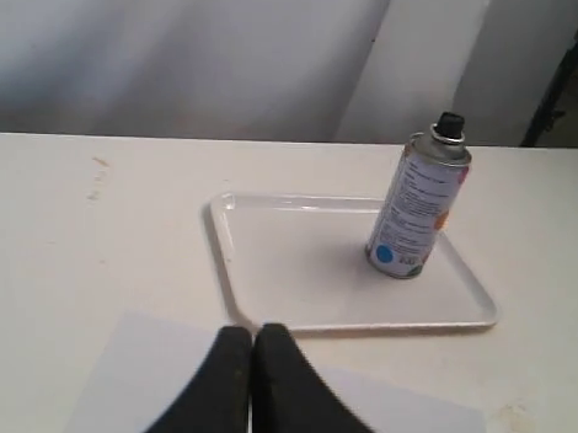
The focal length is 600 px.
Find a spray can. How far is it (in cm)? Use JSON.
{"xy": [433, 166], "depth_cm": 53.2}
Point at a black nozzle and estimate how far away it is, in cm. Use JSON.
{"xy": [450, 126], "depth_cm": 53.4}
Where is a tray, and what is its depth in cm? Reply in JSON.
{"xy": [296, 270], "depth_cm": 58.3}
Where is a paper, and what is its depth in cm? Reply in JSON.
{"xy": [151, 356], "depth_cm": 46.8}
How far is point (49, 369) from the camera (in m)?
0.441
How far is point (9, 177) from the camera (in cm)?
60.6
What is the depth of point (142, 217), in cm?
60.1
